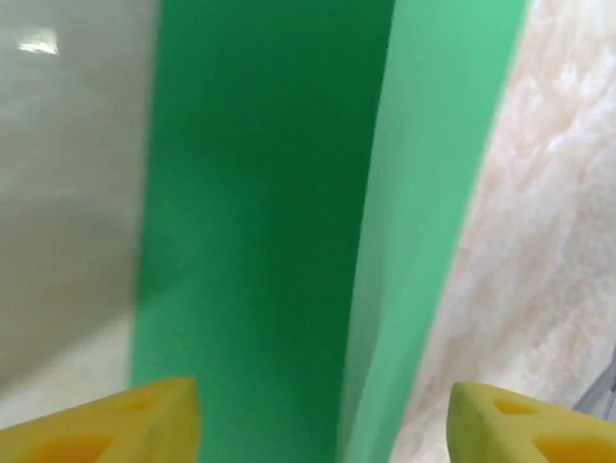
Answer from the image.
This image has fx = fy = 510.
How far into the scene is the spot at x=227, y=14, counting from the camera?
Approximately 10.0 centimeters.
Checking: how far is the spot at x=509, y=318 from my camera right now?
Approximately 27.1 centimeters.
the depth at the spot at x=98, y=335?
Approximately 10.5 centimeters.
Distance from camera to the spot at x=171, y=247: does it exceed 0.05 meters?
Yes.
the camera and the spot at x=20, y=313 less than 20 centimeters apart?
Yes.
